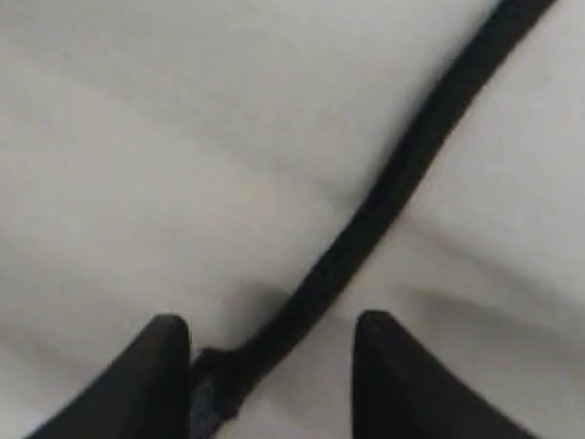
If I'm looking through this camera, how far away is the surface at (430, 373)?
9.6 cm or so.
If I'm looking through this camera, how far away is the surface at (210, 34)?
14.3 cm or so.
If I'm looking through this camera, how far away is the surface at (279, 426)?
16.3 cm or so.
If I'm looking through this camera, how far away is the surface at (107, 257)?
16.0 cm or so.
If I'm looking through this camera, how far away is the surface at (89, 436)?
7.8 cm or so.
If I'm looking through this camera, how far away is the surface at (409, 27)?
13.7 cm or so.
